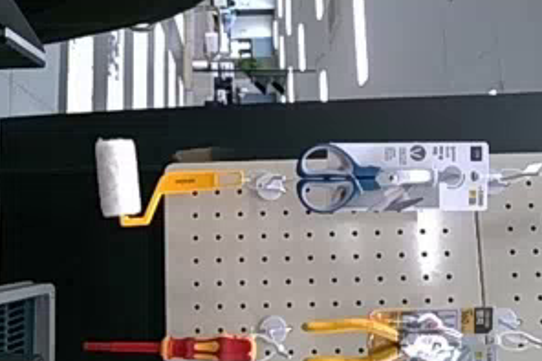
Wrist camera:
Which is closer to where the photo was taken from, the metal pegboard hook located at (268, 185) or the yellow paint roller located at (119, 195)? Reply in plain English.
Going with the yellow paint roller.

